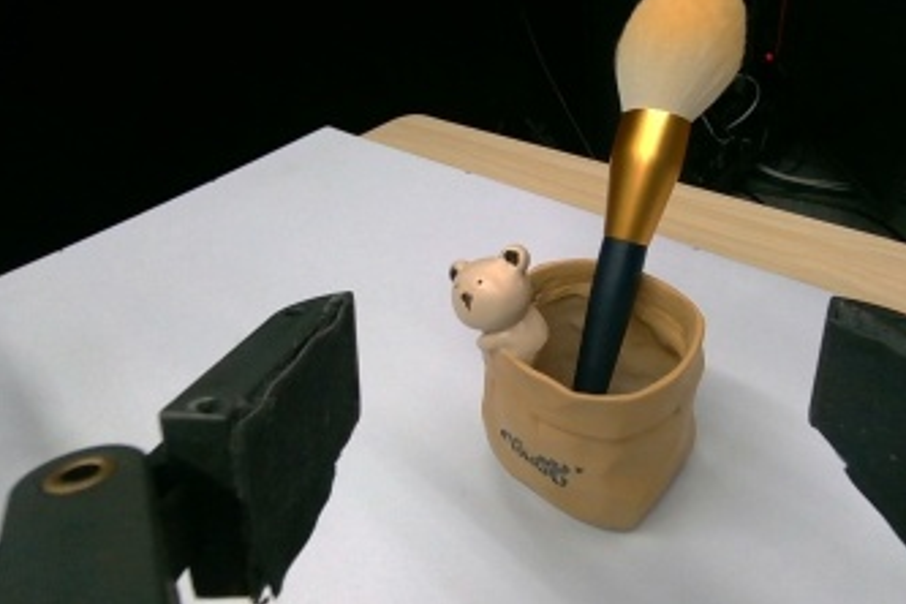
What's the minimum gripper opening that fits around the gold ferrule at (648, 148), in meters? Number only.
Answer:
0.021
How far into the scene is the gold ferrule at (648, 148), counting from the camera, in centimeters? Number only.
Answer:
19.3
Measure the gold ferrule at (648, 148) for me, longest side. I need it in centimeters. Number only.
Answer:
4.3
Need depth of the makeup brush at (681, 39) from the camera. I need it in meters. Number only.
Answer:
0.183
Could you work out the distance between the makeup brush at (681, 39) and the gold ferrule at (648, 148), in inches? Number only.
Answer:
1.3
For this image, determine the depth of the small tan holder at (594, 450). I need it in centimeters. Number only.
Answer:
19.5
